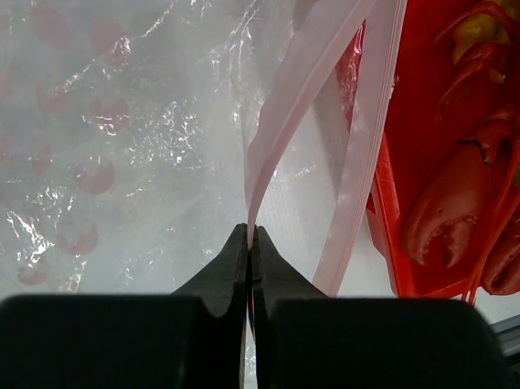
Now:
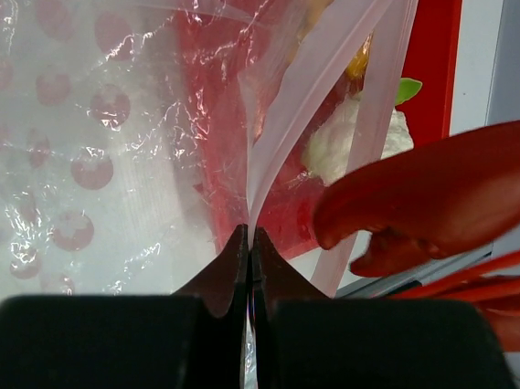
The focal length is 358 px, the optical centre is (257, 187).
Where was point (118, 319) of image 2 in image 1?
on the gripper
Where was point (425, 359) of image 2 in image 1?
on the gripper
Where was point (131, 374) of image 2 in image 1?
on the gripper
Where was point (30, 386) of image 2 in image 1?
on the gripper
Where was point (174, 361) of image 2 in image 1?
on the gripper
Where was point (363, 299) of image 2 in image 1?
on the gripper
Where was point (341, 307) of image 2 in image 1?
on the gripper
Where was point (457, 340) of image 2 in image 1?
on the gripper
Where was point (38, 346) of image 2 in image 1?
on the gripper
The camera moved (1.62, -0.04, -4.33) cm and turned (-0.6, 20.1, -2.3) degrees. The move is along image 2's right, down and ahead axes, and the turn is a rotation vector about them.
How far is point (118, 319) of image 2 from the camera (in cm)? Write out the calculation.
Same point in image 1: it moves with the camera, so can't triangulate
Depth by eye ≈ 3.3 cm
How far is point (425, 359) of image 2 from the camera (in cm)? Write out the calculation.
Same point in image 1: it moves with the camera, so can't triangulate
Depth by eye ≈ 3.1 cm
